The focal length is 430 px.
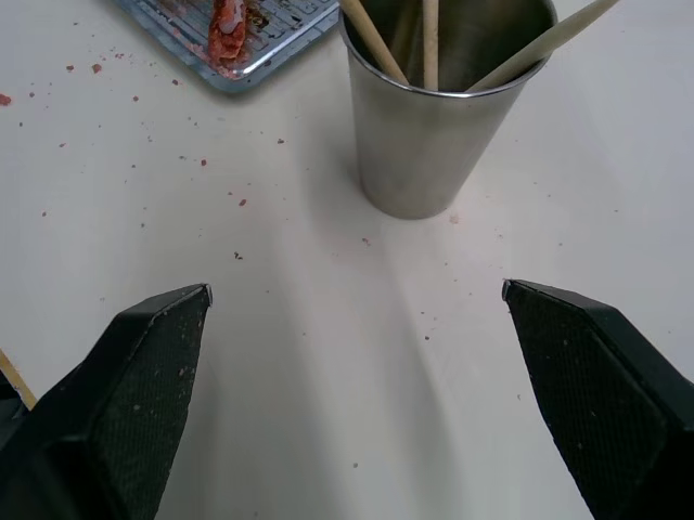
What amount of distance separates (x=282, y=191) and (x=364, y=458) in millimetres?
128

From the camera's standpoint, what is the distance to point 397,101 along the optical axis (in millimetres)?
138

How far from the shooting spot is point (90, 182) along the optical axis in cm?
22.0

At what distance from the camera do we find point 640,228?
0.660ft

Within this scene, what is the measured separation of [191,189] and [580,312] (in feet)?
0.62

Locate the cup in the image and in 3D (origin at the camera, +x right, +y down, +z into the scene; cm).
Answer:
(435,130), at (3.2, -4.3, 14.5)

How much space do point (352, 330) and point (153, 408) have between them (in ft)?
0.40

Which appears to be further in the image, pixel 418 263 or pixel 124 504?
pixel 418 263

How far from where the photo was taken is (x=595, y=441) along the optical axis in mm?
69

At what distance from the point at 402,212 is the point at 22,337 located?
0.18 metres

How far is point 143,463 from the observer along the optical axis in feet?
0.22

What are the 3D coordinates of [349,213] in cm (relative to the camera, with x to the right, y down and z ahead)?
(0.4, -2.1, 20.9)

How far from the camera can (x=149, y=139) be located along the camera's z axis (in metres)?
0.23

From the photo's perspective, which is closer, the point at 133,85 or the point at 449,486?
the point at 449,486

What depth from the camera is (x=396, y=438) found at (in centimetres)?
16.9

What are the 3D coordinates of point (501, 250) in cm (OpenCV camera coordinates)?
(7.5, -0.3, 20.0)

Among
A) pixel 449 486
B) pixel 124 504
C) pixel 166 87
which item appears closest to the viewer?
pixel 124 504

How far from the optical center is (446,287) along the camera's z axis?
7.63 inches
